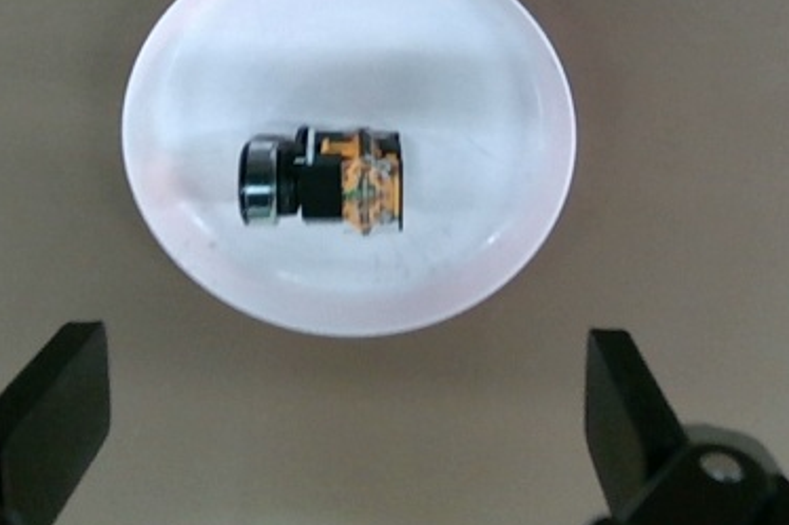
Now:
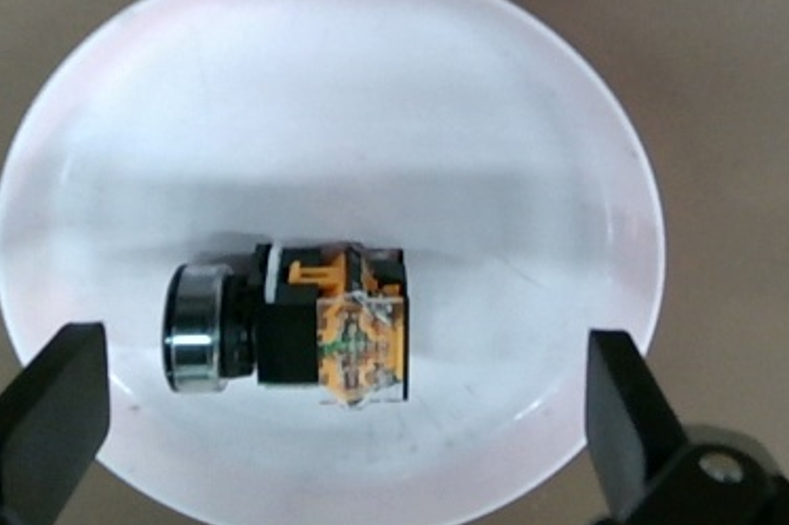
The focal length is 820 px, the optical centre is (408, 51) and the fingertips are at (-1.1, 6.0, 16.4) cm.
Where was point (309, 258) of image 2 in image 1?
[334, 137]
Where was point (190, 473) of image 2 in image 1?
[255, 287]
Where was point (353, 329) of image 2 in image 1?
[365, 182]
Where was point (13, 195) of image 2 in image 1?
[133, 99]
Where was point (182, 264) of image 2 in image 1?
[247, 141]
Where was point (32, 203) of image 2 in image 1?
[145, 103]
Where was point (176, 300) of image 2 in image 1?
[246, 165]
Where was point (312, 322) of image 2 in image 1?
[338, 178]
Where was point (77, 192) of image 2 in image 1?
[174, 94]
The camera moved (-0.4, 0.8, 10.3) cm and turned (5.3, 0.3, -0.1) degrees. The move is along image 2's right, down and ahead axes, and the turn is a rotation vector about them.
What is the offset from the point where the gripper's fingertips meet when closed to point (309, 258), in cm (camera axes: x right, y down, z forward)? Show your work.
Match in image 1: (334, 137)
Lens distortion: small
Without the rotation = (334, 137) rotated by (-5.3, -0.3, 0.1) degrees = (328, 215)
Disparity in y = 215 - 258 = -43 px
Pixels from centre = 215 - 51 = 164 px
Depth = (focal length * move down - pixels from centre * move ahead) / disparity = (820 * 0.8 - 164 * 10.3) / (-43) = (656 - 1689.2) / (-43) = -1033.2 / (-43) = 24.0 cm
Right of the camera = (x - centre x) * depth / focal length = (309 - 408) * 24.0 / 820 = -2.9 cm
Down from the camera = (y - centre y) * depth / focal length = (258 - 51) * 24.0 / 820 = 6.1 cm
Offset = (right, down, depth) - fingertips = (-2.9, 6.1, 24.0) - (-1.1, 6.0, 16.4) = (-1.8, 0.1, 7.6) cm
Between the fingers? no
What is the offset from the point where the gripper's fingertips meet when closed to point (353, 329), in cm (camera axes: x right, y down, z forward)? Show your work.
Match in image 1: (365, 182)
Lens distortion: small
Without the rotation = (365, 182) rotated by (-5.3, -0.3, 0.1) degrees = (360, 261)
Disparity in y = 261 - 329 = -68 px
Pixels from centre = 261 - 51 = 210 px
Depth = (focal length * move down - pixels from centre * move ahead) / disparity = (820 * 0.8 - 210 * 10.3) / (-68) = (656 - 2163) / (-68) = -1507 / (-68) = 22.2 cm
Right of the camera = (x - centre x) * depth / focal length = (353 - 408) * 22.2 / 820 = -1.5 cm
Down from the camera = (y - centre y) * depth / focal length = (329 - 51) * 22.2 / 820 = 7.5 cm
Offset = (right, down, depth) - fingertips = (-1.5, 7.5, 22.2) - (-1.1, 6.0, 16.4) = (-0.4, 1.5, 5.8) cm
Between the fingers? no
